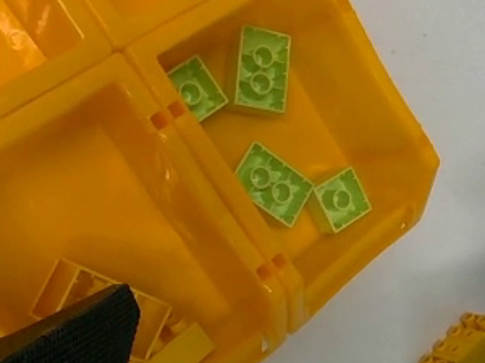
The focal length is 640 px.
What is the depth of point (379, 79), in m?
0.35
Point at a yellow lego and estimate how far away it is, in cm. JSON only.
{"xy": [459, 355], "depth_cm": 45.0}
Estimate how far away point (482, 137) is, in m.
0.48
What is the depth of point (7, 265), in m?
0.32
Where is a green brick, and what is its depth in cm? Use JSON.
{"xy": [272, 183], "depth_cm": 37.8}
